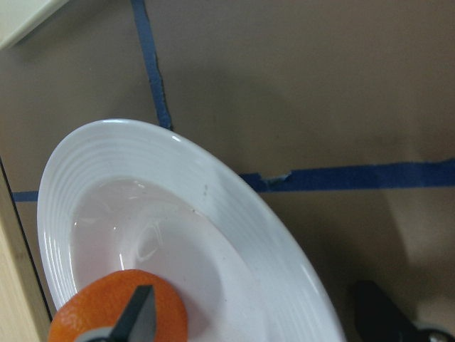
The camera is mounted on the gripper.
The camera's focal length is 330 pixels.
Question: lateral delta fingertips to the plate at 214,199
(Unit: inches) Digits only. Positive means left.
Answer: 0.7

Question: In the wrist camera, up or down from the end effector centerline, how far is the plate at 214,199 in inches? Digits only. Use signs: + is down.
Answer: -1.9

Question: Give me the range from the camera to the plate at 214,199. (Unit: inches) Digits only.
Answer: 5.3

